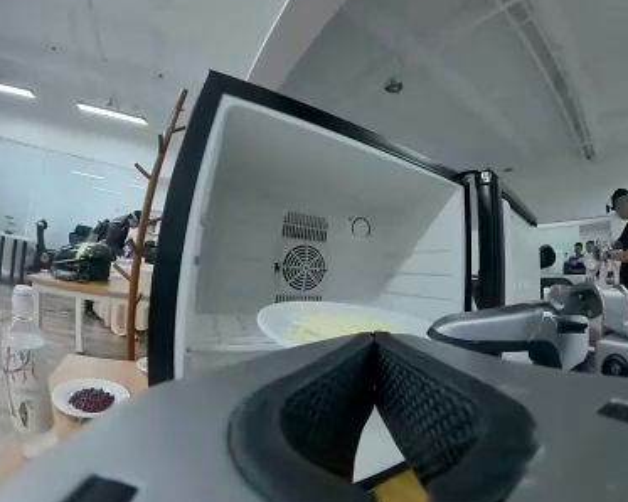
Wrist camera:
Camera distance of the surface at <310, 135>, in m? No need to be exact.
The surface at <310, 135> appears at a camera distance of 0.26 m.
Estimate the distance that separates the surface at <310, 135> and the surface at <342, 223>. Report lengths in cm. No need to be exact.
The surface at <310, 135> and the surface at <342, 223> are 26 cm apart.
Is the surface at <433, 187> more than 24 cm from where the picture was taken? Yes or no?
yes
